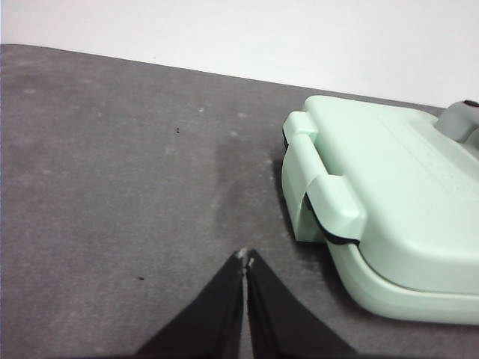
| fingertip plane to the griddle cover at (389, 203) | 0.102 meters |
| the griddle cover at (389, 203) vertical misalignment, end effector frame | 0.023 meters down |
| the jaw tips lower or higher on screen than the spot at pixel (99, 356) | higher |
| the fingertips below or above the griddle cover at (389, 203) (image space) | below |
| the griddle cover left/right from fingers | 0.095 meters right |
